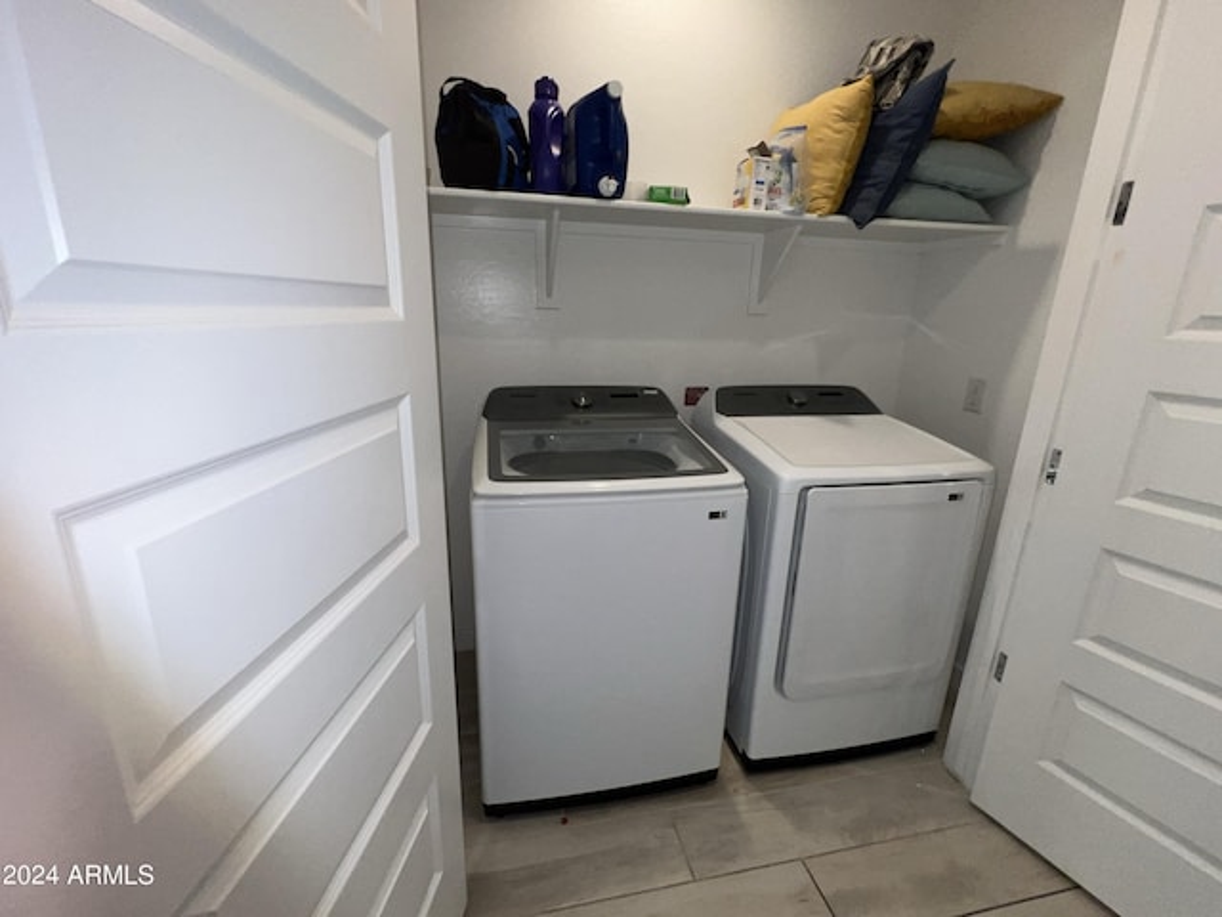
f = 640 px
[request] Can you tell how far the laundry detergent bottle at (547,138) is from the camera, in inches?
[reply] The camera is separated from the laundry detergent bottle at (547,138) by 60.8 inches.
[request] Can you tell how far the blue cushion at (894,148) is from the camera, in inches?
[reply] The camera is separated from the blue cushion at (894,148) by 63.3 inches.
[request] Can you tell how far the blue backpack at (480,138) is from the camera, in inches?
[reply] The camera is separated from the blue backpack at (480,138) by 58.8 inches.
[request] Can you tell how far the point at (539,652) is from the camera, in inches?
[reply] The camera is separated from the point at (539,652) by 57.7 inches.
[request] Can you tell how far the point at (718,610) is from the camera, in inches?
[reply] The camera is separated from the point at (718,610) by 60.5 inches.
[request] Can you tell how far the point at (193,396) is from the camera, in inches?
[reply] The camera is separated from the point at (193,396) by 26.2 inches.
